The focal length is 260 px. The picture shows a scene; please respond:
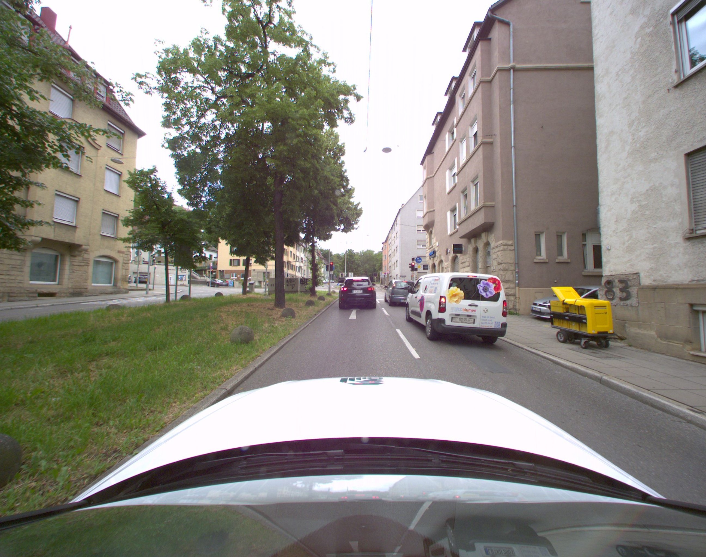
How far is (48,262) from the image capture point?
16093 mm

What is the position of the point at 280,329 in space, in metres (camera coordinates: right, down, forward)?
(-2.13, 1.44, 7.31)

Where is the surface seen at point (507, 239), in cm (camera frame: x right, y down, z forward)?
(695, -172, 1228)

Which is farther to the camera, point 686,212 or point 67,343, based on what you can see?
point 686,212

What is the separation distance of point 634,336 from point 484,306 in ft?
11.8

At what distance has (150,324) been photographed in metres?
6.31

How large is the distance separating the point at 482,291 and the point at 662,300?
11.8 feet

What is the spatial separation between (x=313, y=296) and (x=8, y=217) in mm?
14214

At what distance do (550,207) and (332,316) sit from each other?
11271 millimetres

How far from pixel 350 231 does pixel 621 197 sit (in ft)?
43.7

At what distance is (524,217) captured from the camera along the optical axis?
40.5ft

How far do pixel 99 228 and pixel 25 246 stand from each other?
1708cm

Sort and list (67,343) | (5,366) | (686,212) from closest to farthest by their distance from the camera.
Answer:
(5,366) → (67,343) → (686,212)

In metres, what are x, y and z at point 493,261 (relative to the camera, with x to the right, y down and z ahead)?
(6.76, -0.75, 13.18)

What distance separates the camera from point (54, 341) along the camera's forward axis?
184 inches

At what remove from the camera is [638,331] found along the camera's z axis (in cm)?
614

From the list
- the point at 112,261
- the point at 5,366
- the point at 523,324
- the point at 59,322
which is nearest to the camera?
the point at 5,366

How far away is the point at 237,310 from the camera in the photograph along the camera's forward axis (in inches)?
374

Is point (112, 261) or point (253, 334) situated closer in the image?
point (253, 334)

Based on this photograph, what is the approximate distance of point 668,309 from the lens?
555cm

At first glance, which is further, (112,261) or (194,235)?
(112,261)

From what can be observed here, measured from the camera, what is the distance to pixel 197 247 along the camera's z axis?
1108 cm

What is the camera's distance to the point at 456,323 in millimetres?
6309
